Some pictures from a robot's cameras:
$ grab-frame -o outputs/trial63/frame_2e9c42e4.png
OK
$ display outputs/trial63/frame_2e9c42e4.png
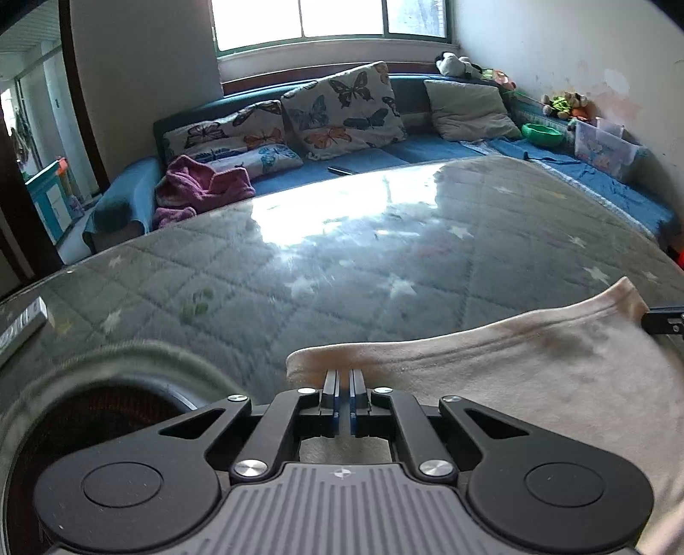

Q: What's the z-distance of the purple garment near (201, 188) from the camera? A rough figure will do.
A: 108 centimeters.
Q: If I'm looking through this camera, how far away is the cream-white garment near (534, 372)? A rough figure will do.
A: 16 centimeters.
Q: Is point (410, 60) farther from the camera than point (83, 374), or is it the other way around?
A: Point (410, 60).
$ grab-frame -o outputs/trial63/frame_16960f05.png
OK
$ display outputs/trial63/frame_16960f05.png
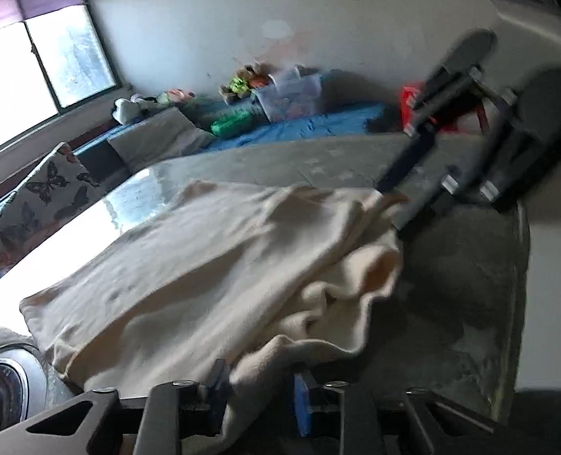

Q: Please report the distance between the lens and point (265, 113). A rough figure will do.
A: 218 centimeters.
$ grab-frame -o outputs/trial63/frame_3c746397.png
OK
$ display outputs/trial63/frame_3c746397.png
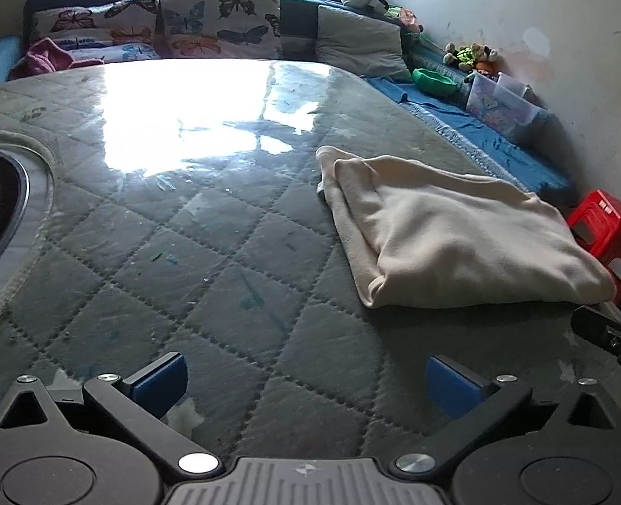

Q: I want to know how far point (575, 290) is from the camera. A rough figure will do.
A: 26 centimeters.
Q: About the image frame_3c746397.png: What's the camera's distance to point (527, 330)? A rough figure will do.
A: 24 centimeters.
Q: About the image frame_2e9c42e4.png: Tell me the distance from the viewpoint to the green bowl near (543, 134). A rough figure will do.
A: 139 centimeters.
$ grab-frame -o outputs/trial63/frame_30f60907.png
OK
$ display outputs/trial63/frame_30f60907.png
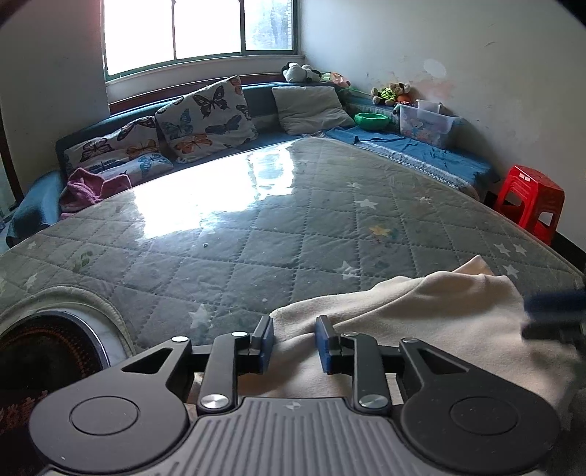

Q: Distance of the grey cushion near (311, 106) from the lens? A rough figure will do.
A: 185 centimeters.
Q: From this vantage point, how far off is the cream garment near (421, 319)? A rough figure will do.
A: 17 centimeters.
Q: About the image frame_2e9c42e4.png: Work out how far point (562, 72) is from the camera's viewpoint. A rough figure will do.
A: 131 centimeters.
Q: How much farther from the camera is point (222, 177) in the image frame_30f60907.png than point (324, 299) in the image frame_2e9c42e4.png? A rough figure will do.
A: 17 centimeters.
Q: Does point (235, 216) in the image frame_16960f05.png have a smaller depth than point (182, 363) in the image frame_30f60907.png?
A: No.
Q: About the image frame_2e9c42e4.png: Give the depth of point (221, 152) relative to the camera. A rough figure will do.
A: 127 centimeters.
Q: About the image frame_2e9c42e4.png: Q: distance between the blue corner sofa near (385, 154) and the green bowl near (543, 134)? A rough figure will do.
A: 99 centimeters.
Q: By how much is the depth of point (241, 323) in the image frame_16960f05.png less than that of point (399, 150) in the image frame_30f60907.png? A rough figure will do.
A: 128 centimeters.
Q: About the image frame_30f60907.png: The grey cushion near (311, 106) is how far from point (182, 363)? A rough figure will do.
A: 214 centimeters.
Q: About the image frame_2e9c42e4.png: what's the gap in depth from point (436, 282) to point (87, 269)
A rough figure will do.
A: 7 centimeters.
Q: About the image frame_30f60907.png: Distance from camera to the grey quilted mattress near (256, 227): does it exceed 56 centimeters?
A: No.
